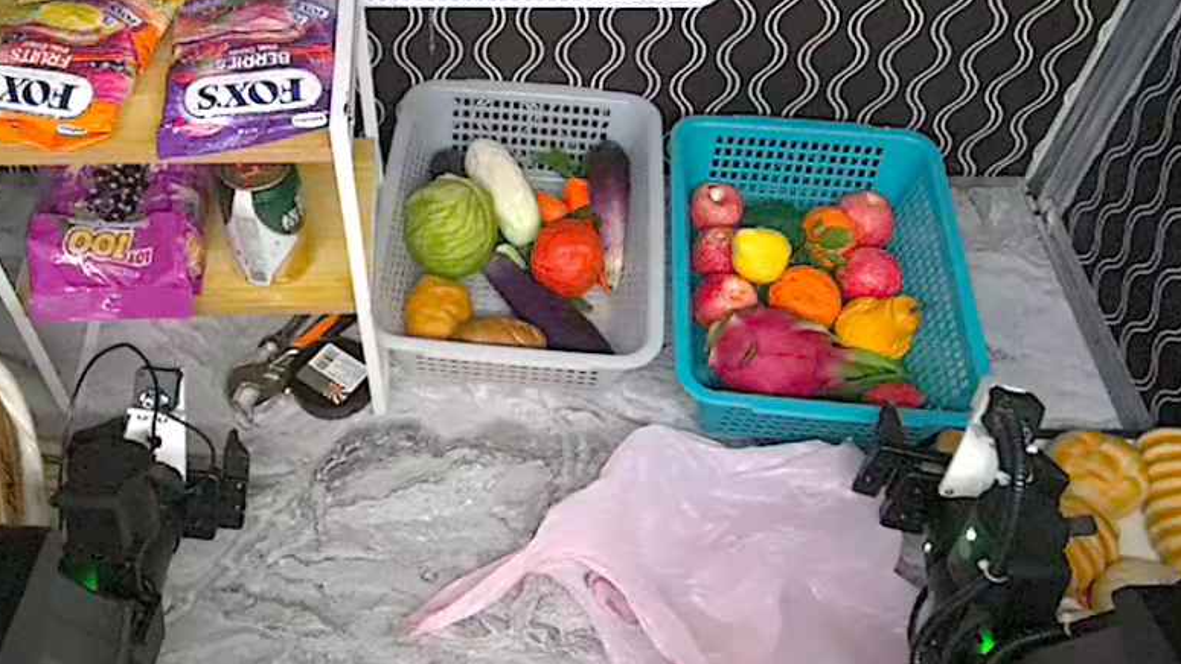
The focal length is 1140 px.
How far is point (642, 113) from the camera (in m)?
1.157
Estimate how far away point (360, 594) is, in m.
0.939
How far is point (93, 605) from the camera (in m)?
0.673
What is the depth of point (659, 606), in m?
0.873
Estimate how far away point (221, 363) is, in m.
1.078
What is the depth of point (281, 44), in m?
0.809
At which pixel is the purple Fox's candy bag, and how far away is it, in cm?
(243, 67), 79.6 cm
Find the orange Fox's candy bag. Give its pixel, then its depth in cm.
(55, 72), 79.4 cm
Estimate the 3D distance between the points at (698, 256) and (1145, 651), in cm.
64.0
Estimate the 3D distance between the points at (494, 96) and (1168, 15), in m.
0.637
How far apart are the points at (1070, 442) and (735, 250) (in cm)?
32.9
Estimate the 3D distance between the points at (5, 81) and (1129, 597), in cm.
74.1
